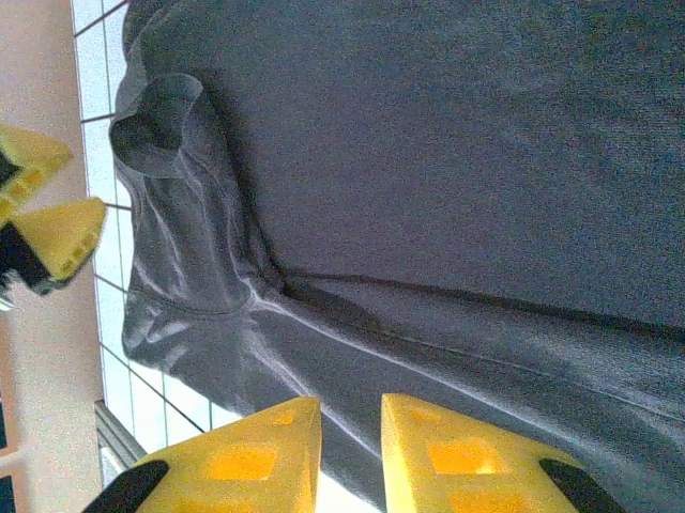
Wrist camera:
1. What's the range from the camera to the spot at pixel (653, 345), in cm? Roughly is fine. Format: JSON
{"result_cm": 14}
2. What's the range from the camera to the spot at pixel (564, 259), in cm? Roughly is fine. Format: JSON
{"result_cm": 16}
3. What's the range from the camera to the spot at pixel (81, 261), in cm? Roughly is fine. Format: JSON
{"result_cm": 32}
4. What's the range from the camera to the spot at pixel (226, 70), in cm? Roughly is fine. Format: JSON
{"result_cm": 30}
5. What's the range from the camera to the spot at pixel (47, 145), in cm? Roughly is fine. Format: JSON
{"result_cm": 24}
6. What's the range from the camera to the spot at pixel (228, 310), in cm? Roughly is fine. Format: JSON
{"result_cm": 33}
